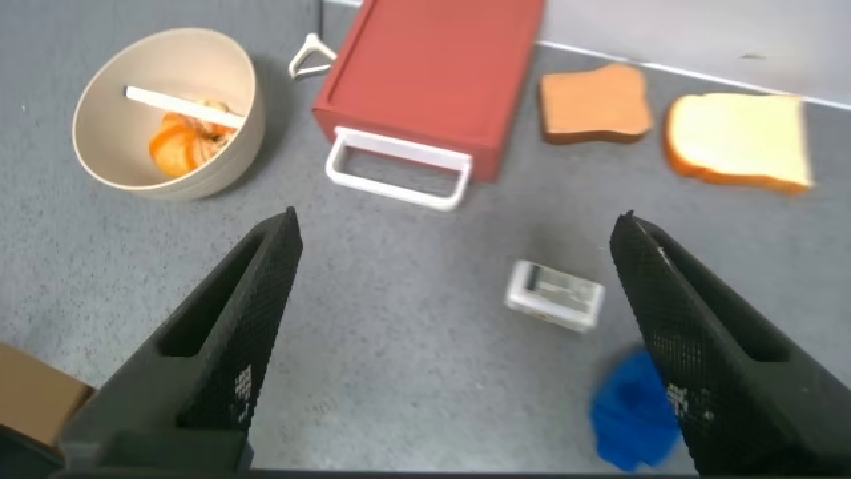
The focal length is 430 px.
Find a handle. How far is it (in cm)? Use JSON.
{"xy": [376, 144], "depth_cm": 45.7}
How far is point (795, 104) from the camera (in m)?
0.449
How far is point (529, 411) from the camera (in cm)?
39.7
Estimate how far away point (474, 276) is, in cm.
44.5
